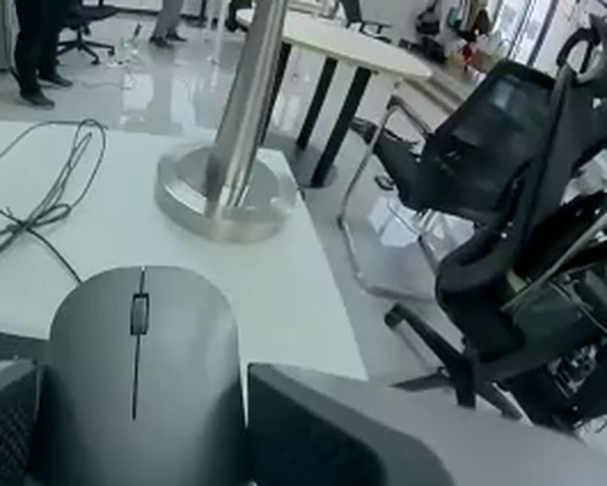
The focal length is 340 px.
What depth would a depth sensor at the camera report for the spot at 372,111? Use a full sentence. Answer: The distance between the camera and the spot at 372,111 comes out to 321.8 cm.
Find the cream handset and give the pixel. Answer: I can't see the cream handset here.
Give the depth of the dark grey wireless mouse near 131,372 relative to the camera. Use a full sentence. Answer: The dark grey wireless mouse near 131,372 lies at roughly 8.3 cm from the camera.
